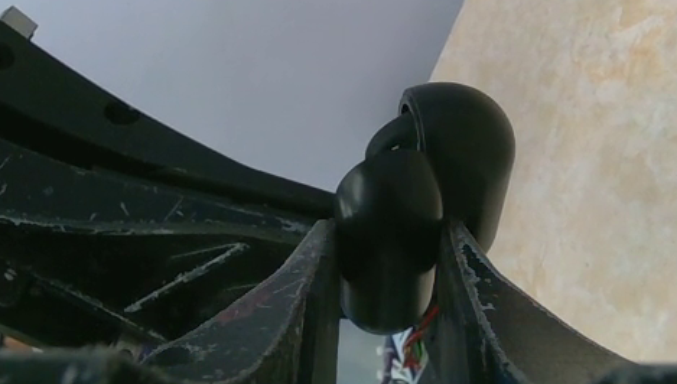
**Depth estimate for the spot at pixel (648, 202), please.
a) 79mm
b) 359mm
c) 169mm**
b

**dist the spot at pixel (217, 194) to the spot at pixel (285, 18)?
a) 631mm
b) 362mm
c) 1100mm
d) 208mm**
a

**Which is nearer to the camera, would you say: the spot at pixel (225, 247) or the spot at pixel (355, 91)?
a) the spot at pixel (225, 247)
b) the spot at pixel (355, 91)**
a

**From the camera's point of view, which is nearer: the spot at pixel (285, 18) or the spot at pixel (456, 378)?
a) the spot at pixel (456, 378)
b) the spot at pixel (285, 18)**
a

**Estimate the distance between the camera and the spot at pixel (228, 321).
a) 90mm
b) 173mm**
a

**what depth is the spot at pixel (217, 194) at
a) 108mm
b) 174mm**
b

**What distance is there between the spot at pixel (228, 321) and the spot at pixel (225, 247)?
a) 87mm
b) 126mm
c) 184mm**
a

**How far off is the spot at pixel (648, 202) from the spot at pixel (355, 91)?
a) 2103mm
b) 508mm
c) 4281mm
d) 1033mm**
b

